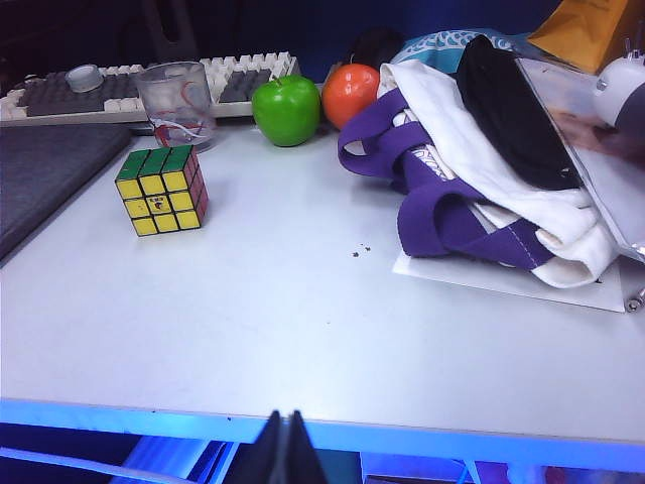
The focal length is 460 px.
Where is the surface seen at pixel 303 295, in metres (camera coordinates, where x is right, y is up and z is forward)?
(-0.017, -0.040, 0.327)

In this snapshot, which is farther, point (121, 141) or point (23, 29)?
point (23, 29)

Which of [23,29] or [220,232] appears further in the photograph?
[23,29]

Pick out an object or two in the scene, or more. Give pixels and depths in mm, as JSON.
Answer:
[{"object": "cube", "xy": [161, 190], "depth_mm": 385}]

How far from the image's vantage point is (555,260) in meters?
0.290

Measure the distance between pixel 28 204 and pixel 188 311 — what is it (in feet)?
0.762

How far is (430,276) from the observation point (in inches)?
12.94

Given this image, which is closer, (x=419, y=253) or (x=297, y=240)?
(x=419, y=253)

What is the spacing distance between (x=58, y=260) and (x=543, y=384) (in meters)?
0.379

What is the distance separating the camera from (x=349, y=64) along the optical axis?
1.733 ft

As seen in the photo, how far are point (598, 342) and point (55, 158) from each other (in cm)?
54.8

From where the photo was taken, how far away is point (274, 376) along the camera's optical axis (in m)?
0.272

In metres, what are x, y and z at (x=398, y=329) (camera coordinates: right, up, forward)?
(0.045, -0.057, 0.293)

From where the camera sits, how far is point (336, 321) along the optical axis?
30.4cm

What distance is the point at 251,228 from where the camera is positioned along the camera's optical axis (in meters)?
0.406

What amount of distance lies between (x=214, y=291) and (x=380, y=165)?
0.577ft

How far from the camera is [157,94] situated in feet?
1.671

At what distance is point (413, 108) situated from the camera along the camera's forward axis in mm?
403
